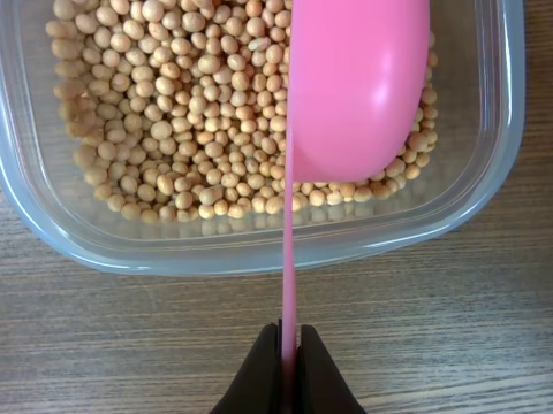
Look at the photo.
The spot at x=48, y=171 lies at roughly 4.7 in from the camera.
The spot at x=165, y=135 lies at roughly 5.9 in from the camera.
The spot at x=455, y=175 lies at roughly 4.9 in from the camera.
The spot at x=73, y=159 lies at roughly 5.1 in from the camera.
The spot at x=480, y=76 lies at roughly 4.6 in from the camera.
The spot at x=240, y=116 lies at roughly 6.1 in from the camera.
